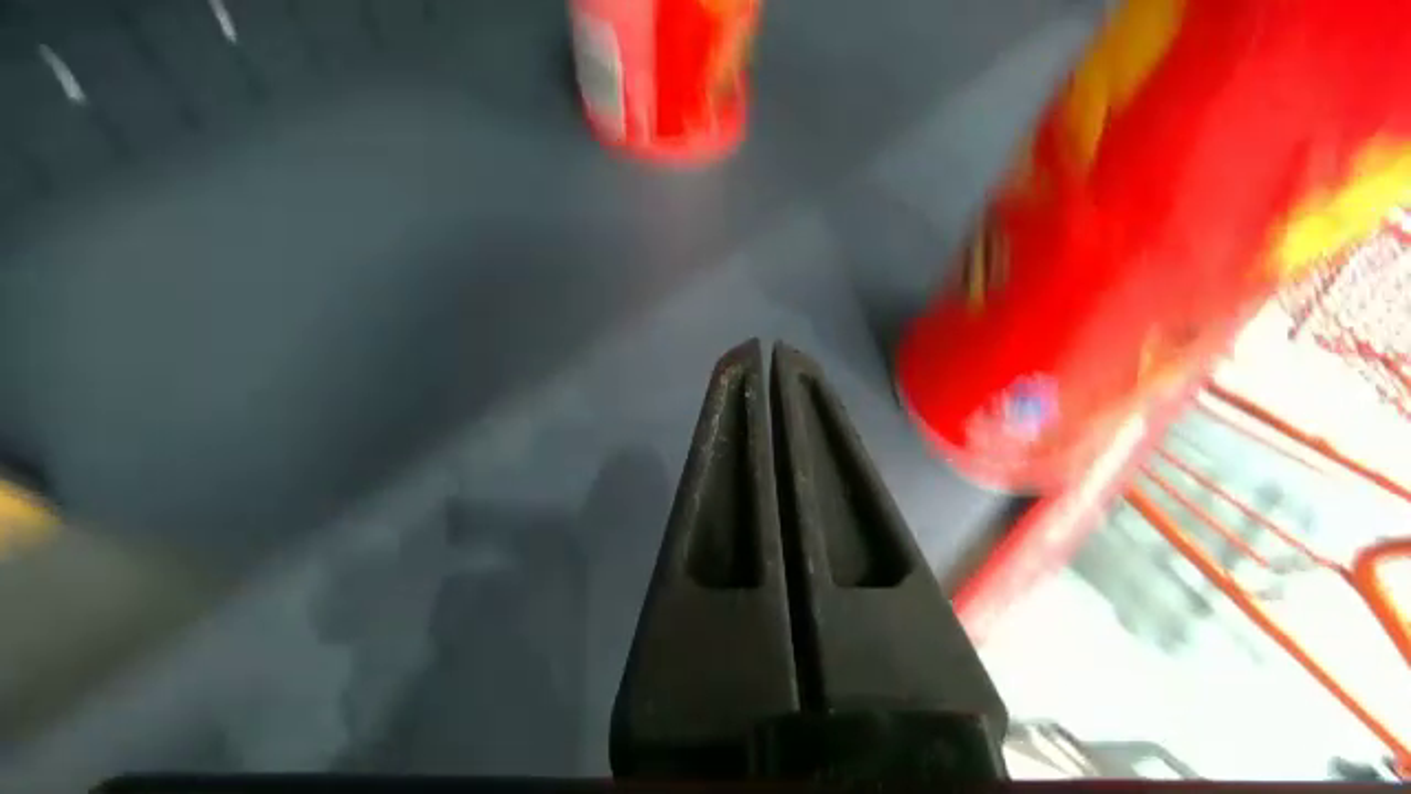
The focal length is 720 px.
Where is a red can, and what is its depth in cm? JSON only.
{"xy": [658, 47], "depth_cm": 23.1}
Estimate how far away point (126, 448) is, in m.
0.199
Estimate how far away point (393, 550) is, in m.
0.191
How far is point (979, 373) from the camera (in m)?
0.184
